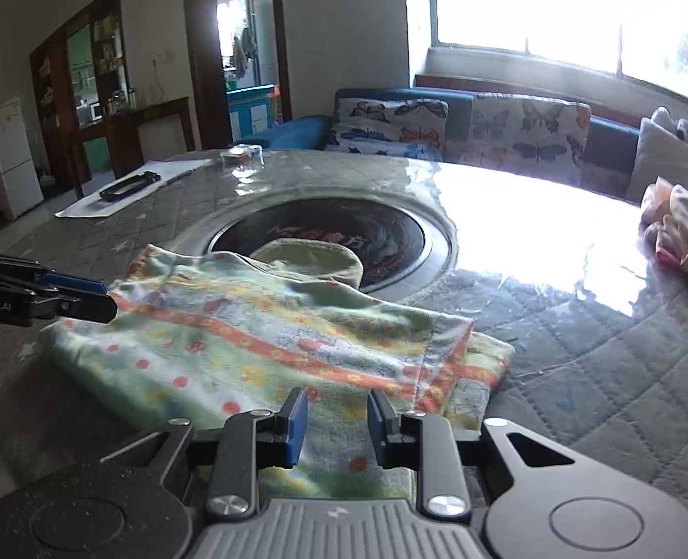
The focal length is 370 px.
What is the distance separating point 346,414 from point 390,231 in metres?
0.254

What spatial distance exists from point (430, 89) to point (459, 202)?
1728 mm

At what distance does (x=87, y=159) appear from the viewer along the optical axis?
3.533 m

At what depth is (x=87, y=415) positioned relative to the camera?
19.0cm

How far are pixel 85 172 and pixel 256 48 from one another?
247.0 cm

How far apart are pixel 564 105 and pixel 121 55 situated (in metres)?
3.636

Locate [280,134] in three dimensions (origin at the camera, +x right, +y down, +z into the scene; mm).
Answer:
(-293, -682, 1627)

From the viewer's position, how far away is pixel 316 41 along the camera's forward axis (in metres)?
1.924

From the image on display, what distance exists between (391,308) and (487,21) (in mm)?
2785

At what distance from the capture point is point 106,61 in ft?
8.702

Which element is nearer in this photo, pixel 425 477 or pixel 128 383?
pixel 425 477

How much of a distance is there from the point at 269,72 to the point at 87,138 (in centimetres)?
234.1

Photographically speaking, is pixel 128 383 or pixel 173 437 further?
pixel 128 383

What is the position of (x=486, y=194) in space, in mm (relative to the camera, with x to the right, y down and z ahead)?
(200, -121, 485)

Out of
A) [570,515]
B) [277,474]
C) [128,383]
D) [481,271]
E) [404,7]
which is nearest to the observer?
[570,515]

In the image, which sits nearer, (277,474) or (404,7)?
(277,474)

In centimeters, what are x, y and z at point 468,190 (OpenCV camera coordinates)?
(17.8, -12.9, 49.9)

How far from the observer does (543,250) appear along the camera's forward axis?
1.140ft

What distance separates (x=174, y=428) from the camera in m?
0.081

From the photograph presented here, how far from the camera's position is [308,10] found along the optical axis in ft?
5.978

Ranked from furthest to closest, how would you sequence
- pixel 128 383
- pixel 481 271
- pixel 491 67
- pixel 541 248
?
pixel 491 67, pixel 541 248, pixel 481 271, pixel 128 383

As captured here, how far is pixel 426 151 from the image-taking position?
1.719 metres

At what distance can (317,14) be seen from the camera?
71.53 inches
